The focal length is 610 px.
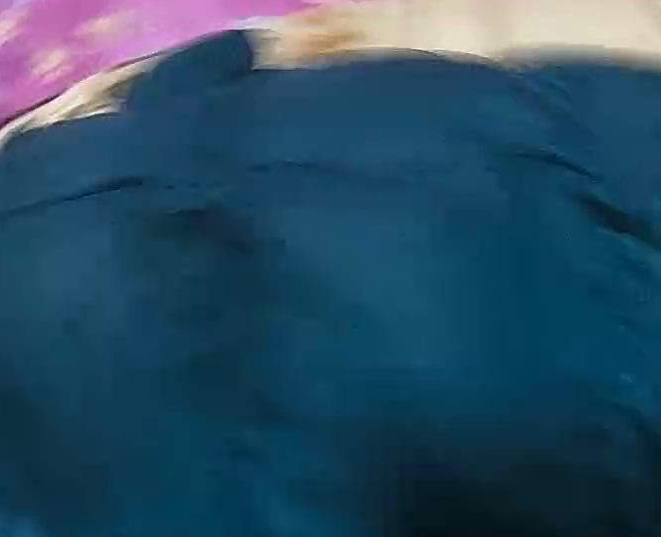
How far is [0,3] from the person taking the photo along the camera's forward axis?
1.834ft

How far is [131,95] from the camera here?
272mm

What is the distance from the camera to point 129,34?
0.592 metres

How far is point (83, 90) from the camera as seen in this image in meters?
0.522

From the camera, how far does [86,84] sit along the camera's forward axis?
0.540 metres

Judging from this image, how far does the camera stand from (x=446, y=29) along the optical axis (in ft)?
1.191

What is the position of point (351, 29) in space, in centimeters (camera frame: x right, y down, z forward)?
(0.8, -16.7, 40.6)

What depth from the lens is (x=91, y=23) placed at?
582mm

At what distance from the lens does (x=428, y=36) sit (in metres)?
0.360

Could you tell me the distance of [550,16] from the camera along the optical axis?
34.8 cm
